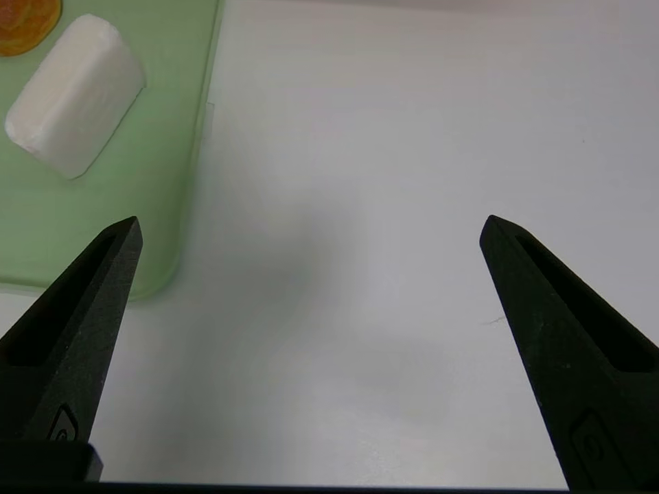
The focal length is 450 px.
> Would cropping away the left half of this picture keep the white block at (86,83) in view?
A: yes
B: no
B
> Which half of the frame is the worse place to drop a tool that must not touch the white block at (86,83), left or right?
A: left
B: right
A
